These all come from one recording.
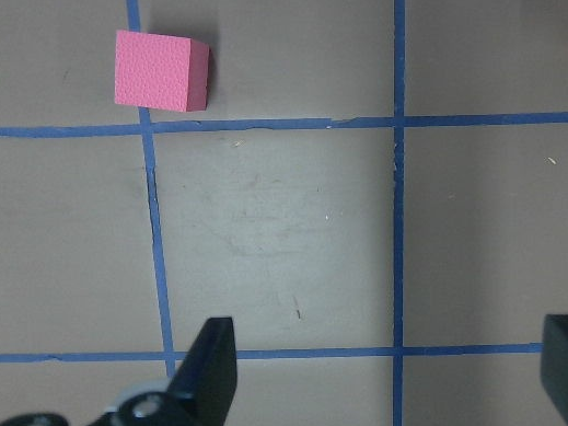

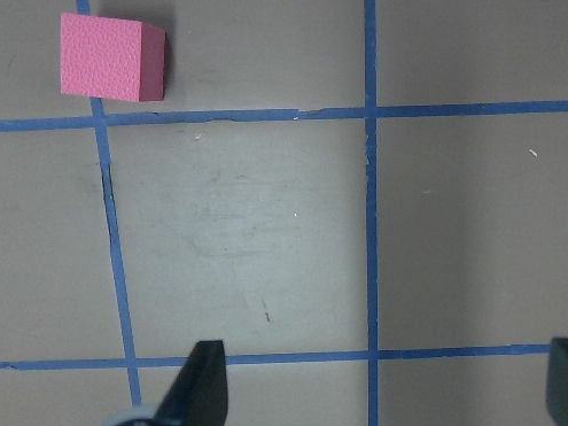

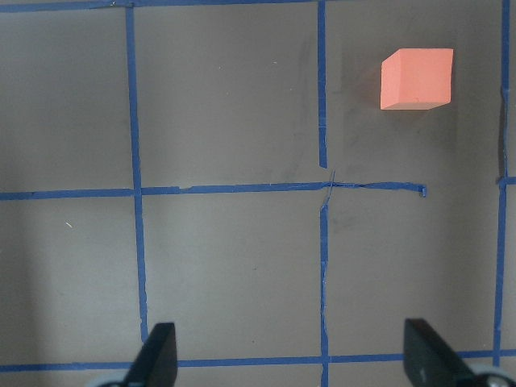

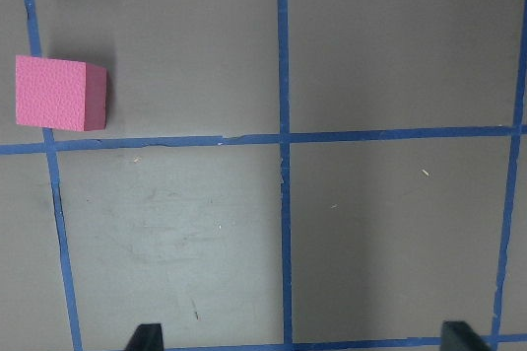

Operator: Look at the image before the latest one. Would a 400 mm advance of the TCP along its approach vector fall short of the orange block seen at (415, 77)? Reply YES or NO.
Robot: NO
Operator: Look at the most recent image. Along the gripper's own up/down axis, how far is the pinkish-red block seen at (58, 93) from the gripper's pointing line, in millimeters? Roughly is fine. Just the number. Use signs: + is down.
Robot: -95
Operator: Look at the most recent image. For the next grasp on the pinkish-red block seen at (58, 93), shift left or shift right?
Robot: left
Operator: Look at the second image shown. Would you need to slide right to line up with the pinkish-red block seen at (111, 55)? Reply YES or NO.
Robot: NO
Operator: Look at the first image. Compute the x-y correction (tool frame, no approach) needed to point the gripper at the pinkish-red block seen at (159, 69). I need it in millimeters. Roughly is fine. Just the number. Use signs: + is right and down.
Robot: (-175, -88)
